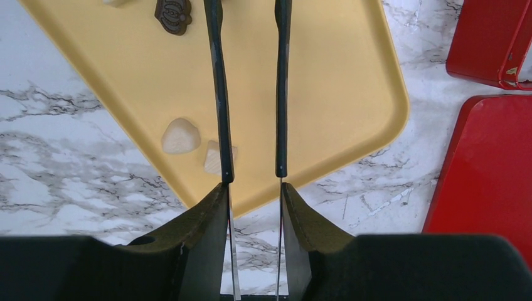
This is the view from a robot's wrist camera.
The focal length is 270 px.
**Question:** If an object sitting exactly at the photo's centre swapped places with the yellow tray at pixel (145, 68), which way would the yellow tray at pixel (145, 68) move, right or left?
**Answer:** Right

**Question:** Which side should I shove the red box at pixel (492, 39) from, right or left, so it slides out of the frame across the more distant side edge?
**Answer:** Right

